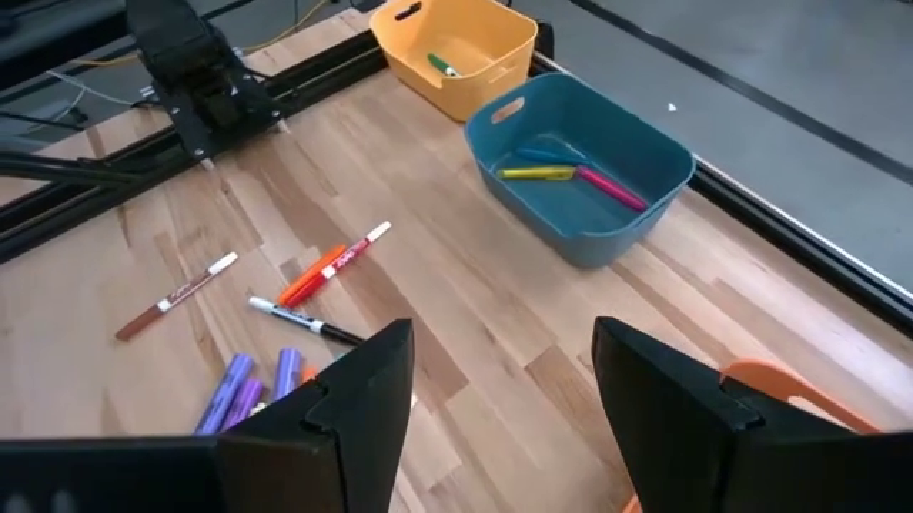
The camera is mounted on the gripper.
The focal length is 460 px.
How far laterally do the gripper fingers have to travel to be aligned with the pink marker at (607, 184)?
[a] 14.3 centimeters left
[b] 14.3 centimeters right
b
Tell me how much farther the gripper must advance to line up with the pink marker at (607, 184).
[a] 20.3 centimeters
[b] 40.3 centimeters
b
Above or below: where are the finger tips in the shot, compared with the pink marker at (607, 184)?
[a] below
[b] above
a
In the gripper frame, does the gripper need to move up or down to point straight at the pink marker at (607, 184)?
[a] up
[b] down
b
